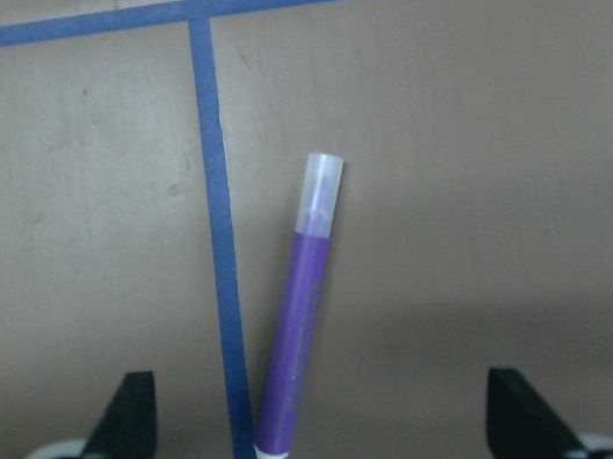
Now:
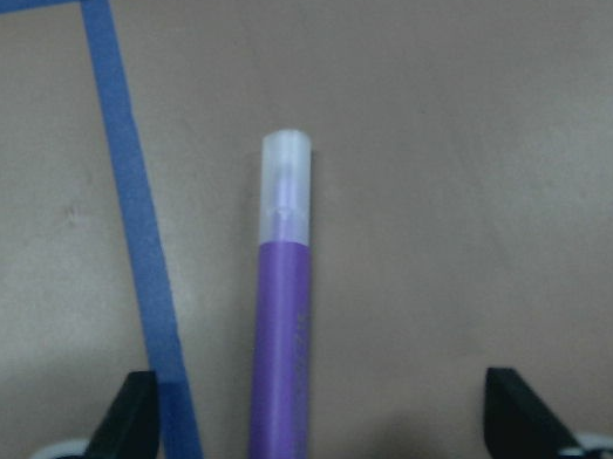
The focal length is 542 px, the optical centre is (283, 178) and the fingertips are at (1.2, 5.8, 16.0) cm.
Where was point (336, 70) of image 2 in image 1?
[376, 96]
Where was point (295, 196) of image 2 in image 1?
[324, 202]
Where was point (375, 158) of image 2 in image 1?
[392, 174]
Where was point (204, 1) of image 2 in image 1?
[281, 27]
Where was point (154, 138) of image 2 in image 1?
[233, 140]
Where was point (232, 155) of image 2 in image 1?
[287, 158]
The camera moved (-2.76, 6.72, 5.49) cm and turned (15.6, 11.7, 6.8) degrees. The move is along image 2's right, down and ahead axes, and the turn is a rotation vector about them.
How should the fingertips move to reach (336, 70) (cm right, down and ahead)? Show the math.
Match in image 1: (376, 96)
Lens distortion: small
Without the rotation = (376, 96) rotated by (-15.6, -11.7, -6.8) degrees = (262, 241)
Disparity in y = 241 - 70 = 171 px
Pixels from centre = 241 - 178 = 63 px
Depth = (focal length * move down - pixels from centre * move ahead) / disparity = (542 * 6.72 - 63 * 5.49) / 171 = (3642.24 - 345.87) / 171 = 3296.37 / 171 = 19.3 cm
Right of the camera = (x - centre x) * depth / focal length = (336 - 283) * 19.3 / 542 = 1.9 cm
Down from the camera = (y - centre y) * depth / focal length = (70 - 178) * 19.3 / 542 = -3.8 cm
From the fingertips = (right, down, depth) - fingertips = (1.9, -3.8, 19.3) - (1.2, 5.8, 16.0) = (0.7, -9.6, 3.3) cm
Between the fingers? no
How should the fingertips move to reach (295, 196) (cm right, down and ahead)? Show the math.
Match in image 1: (324, 202)
Lens distortion: small
Without the rotation = (324, 202) rotated by (-15.6, -11.7, -6.8) degrees = (224, 358)
Disparity in y = 358 - 196 = 162 px
Pixels from centre = 358 - 178 = 180 px
Depth = (focal length * move down - pixels from centre * move ahead) / disparity = (542 * 6.72 - 180 * 5.49) / 162 = (3642.24 - 988.2) / 162 = 2654.04 / 162 = 16.4 cm
Right of the camera = (x - centre x) * depth / focal length = (295 - 283) * 16.4 / 542 = 0.4 cm
Down from the camera = (y - centre y) * depth / focal length = (196 - 178) * 16.4 / 542 = 0.5 cm
From the fingertips = (right, down, depth) - fingertips = (0.4, 0.5, 16.4) - (1.2, 5.8, 16.0) = (-0.8, -5.3, 0.4) cm
Between the fingers? no
